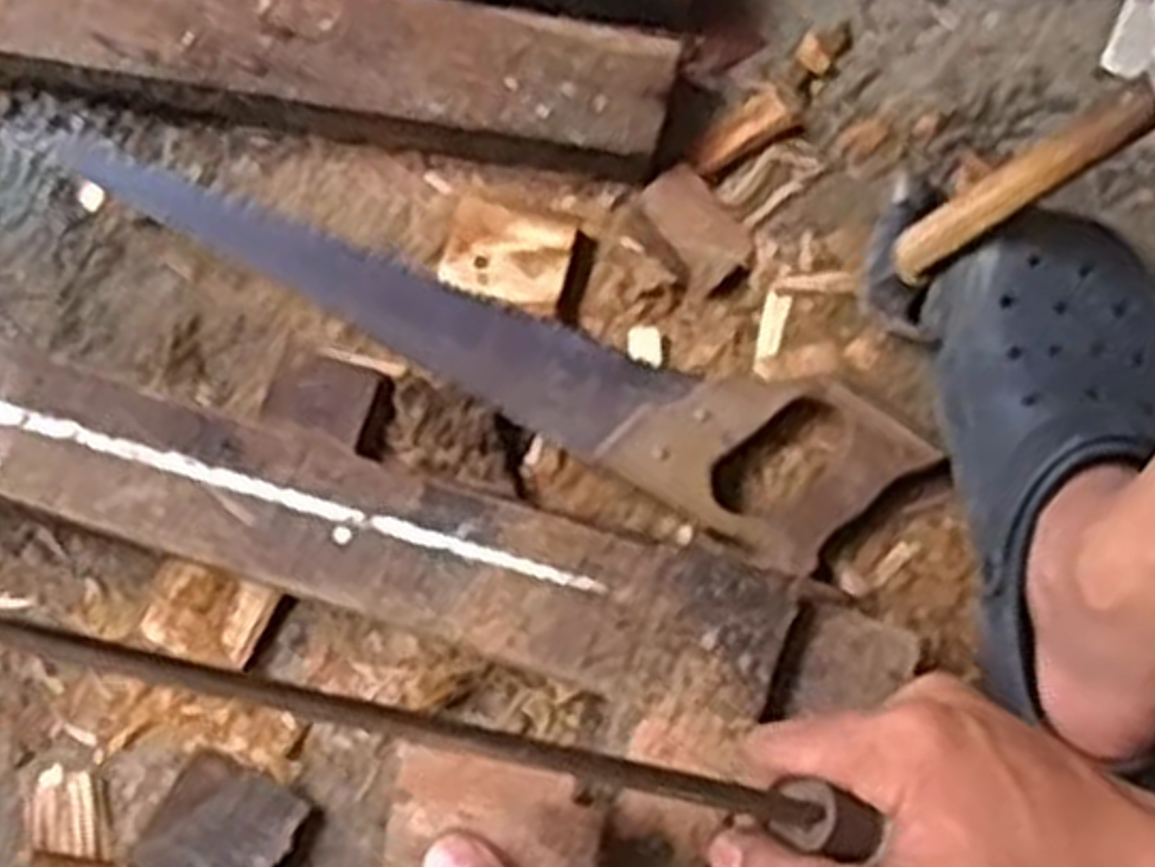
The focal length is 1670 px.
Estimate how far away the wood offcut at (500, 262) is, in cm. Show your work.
Endpoints: (446, 232), (576, 275)
Real size ≈ 6.7 cm
Size in pixels = sqrt((576 - 446)^2 + (275 - 232)^2) = 137 px
Distance from the camera = focal length * real size / size in pixels = 1670 * 6.7 / 137 = 81.7 cm
